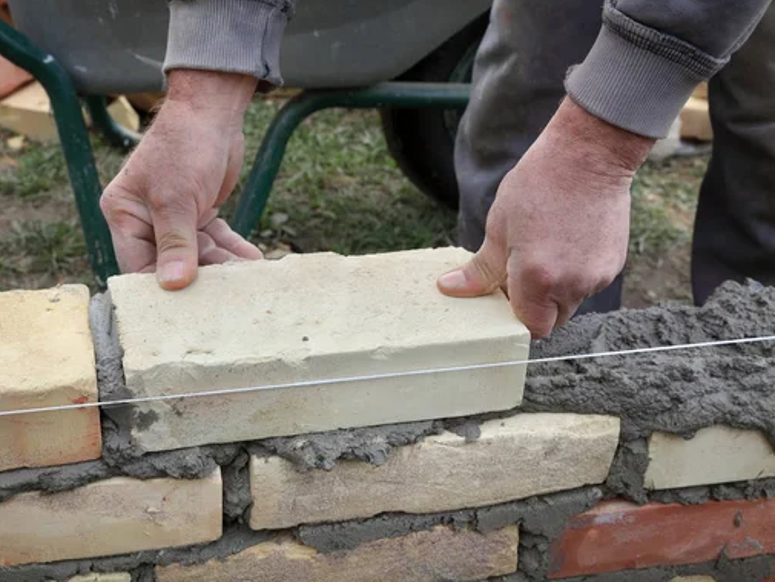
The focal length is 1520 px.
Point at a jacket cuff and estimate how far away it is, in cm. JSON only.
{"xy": [639, 76], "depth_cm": 83.0}
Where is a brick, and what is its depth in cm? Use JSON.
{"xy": [312, 346], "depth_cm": 85.8}
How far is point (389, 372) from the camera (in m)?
0.87
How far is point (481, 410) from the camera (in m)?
0.90
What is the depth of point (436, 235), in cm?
157.0
